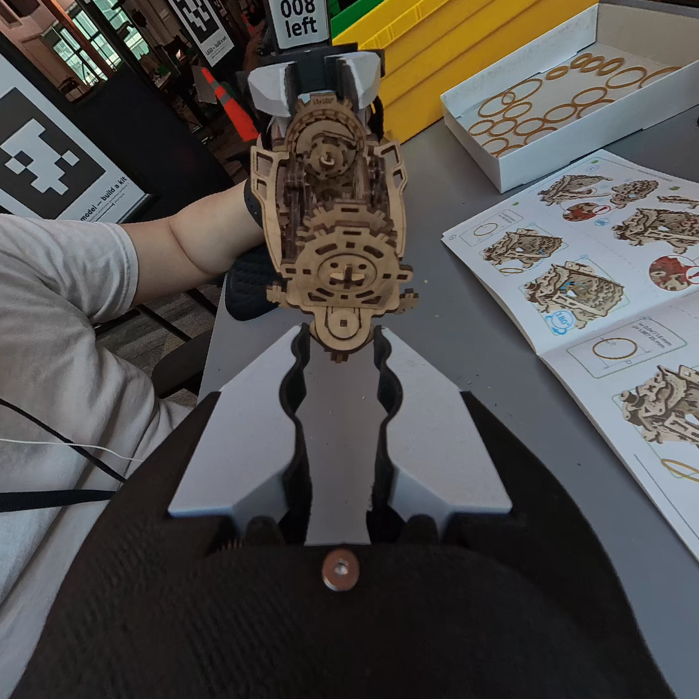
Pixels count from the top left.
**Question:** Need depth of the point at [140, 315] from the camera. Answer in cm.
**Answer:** Close to 232.2 cm.

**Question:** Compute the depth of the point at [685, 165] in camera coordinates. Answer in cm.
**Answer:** It's 22.4 cm away.

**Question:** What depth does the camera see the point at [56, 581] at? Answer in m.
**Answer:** 0.240 m.

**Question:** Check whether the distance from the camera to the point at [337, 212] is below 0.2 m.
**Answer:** Yes

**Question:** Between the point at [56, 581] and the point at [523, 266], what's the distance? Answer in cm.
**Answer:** The distance is about 43.2 cm.

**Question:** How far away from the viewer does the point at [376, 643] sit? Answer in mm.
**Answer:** Roughly 42 mm from the viewpoint.

